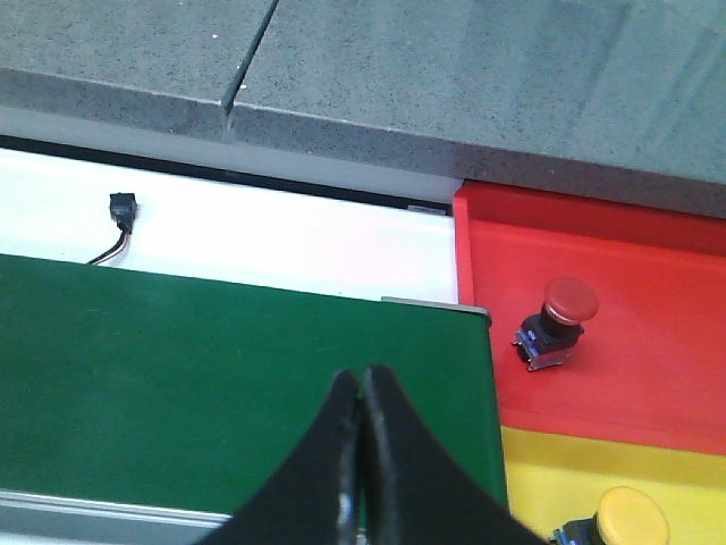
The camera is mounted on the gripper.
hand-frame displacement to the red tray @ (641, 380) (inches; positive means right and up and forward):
8.7, -7.0, 11.5
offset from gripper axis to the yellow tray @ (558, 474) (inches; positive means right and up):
5.2, -8.0
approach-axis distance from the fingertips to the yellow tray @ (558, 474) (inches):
8.5
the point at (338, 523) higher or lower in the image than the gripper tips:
lower
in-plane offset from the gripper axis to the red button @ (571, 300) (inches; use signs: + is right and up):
5.7, -3.8
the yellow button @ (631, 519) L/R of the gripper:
right
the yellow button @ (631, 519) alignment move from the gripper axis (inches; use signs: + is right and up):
5.5, -6.5
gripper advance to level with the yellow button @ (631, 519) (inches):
5.4
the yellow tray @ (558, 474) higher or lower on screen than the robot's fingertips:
lower
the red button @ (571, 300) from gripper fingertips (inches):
12.5
